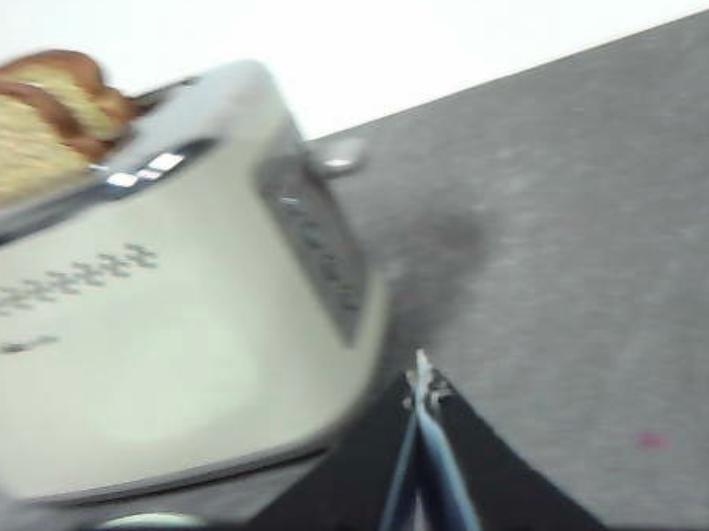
The bread at column 68, row 74 — how much sideways and how much up or down to line up (centimeters)?
left 18.2, up 2.5
how far sideways is the toaster from the tool tip
Answer in centimeters.
left 11.6
What forward advance puts the fingertips level with the bread at column 68, row 74 (centimeters)?
26.4
